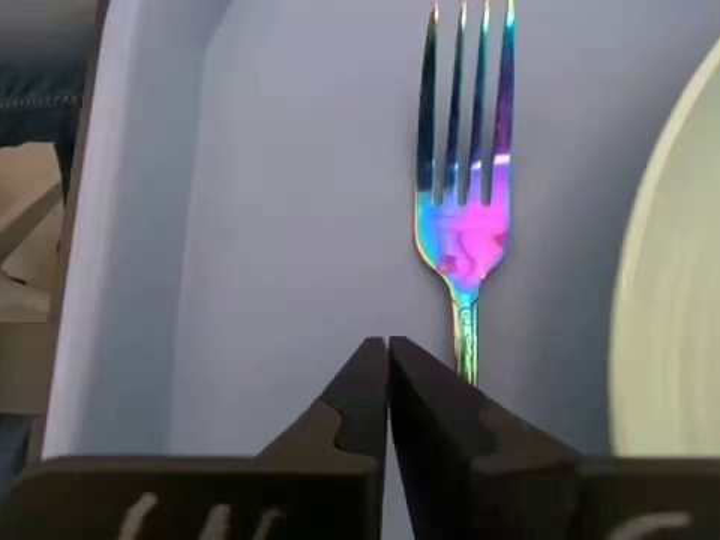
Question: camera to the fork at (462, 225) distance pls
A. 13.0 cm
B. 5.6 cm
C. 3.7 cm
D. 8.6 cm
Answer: A. 13.0 cm

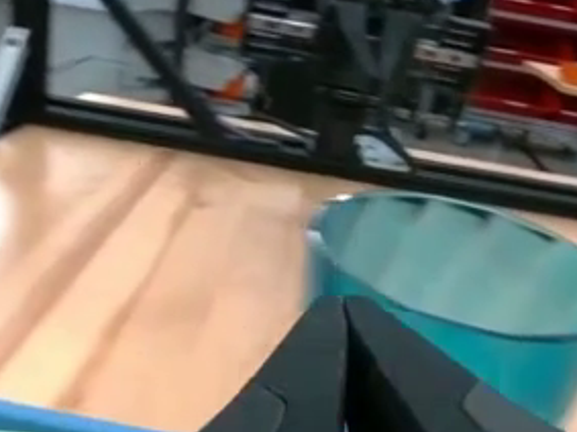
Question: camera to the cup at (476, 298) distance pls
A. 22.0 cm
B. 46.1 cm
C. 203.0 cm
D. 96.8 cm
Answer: A. 22.0 cm

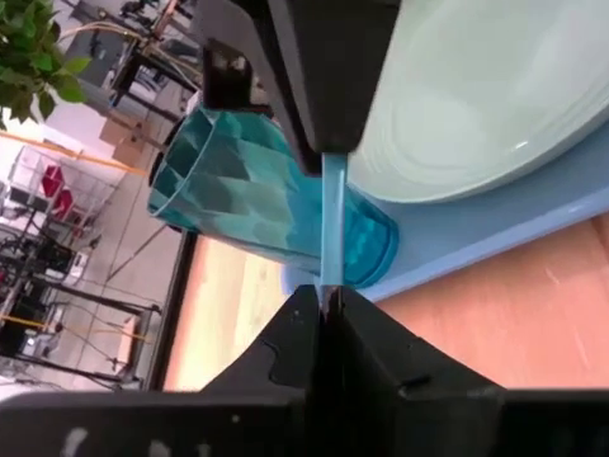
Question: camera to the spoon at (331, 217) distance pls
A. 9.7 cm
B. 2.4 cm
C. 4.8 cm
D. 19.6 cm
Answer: A. 9.7 cm

